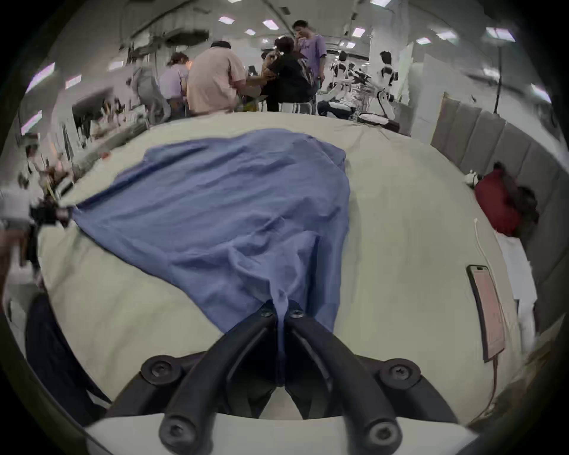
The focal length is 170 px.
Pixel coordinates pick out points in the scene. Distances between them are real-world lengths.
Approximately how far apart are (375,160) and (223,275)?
44.0 centimetres

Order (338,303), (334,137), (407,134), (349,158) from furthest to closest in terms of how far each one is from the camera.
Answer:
(407,134) > (334,137) > (349,158) > (338,303)

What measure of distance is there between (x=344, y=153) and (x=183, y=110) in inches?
72.54

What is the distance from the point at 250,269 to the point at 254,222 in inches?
2.55

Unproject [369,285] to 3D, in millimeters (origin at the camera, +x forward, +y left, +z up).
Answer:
(160, -92, -62)

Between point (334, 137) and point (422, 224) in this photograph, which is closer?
point (422, 224)

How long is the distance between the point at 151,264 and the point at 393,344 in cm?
27.6

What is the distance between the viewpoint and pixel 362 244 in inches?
7.76

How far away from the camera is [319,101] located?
285.8 centimetres

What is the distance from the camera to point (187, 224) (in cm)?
19.3

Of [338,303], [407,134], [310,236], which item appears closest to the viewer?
[338,303]

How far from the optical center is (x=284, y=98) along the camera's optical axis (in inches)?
59.98

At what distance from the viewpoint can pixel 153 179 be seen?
28.2cm

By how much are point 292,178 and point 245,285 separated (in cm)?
18.5

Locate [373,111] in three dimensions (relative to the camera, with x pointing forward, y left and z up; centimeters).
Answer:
(252.9, -176.7, 231.2)

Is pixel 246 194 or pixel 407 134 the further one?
pixel 407 134

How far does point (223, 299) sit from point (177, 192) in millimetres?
196

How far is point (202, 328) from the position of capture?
129 millimetres

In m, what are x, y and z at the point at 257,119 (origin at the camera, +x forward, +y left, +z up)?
(0.676, 0.124, 0.505)

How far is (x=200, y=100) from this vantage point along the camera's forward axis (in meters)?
1.01

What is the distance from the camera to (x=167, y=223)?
192 millimetres

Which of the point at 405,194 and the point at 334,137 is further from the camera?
the point at 334,137

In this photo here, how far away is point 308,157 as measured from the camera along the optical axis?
12.01 inches
